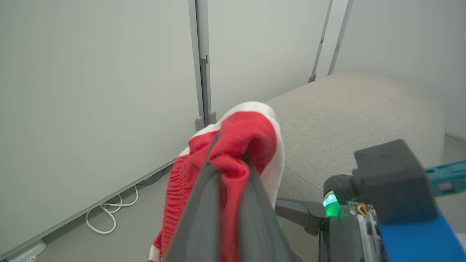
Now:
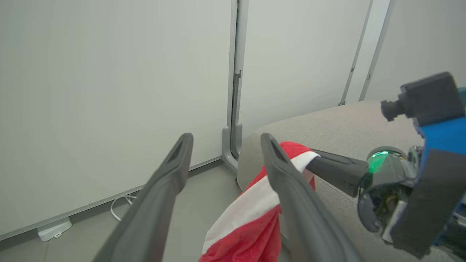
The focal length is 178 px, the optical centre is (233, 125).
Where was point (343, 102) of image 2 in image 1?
[314, 76]
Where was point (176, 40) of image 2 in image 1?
[123, 28]
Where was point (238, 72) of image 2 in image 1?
[204, 57]
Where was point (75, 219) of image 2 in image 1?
[49, 239]
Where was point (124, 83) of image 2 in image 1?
[68, 88]
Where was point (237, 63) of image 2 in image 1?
[202, 48]
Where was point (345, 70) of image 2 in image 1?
[314, 42]
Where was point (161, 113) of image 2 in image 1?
[121, 115]
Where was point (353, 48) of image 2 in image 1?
[321, 19]
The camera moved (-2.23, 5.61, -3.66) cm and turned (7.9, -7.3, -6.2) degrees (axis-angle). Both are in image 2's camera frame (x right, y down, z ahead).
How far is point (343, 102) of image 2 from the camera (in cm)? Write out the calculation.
Same point in image 1: (314, 76)
Lens distortion: small
With the camera's turn undone = (314, 76) rotated by (-7.9, 7.3, 6.2) degrees = (345, 110)
Parallax in y = 110 - 102 = 8 px, too small to triangulate
Depth by eye ≈ 147.3 cm
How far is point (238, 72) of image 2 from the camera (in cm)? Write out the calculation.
Same point in image 1: (204, 57)
Lens distortion: small
With the camera's turn undone = (204, 57) rotated by (-7.9, 7.3, 6.2) degrees = (233, 83)
Parallax in y = 83 - 72 = 11 px
Pixels from centre = 83 - 125 = -42 px
Depth = (focal length * move down - pixels from centre * move ahead) / parallax = (178 * 5.61 - (-42) * (-3.66)) / 11 = (998.58 - 153.72) / 11 = 844.86 / 11 = 76.8 cm
